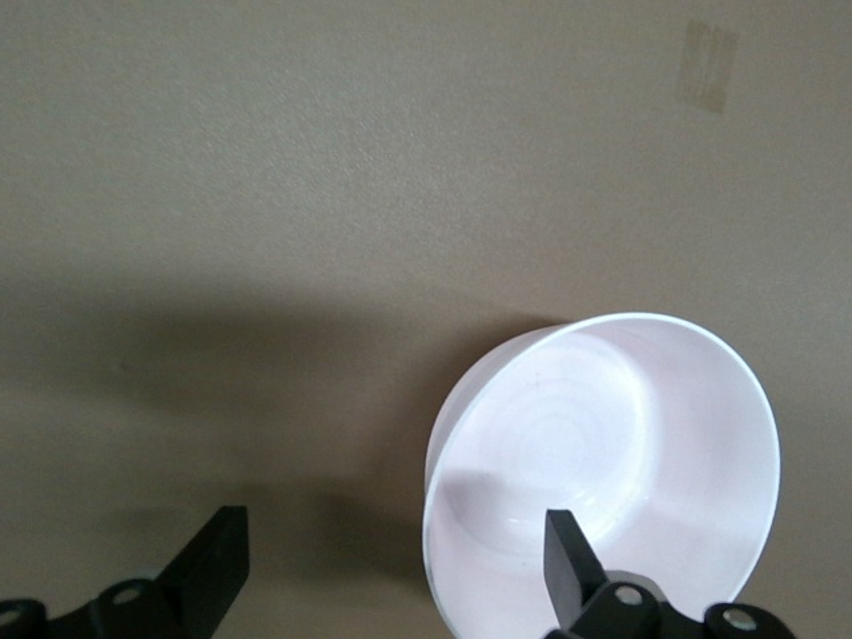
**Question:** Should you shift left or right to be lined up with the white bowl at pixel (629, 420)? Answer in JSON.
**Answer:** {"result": "right"}

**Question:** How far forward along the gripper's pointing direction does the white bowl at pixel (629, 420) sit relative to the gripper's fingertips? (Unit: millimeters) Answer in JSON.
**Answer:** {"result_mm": 34}

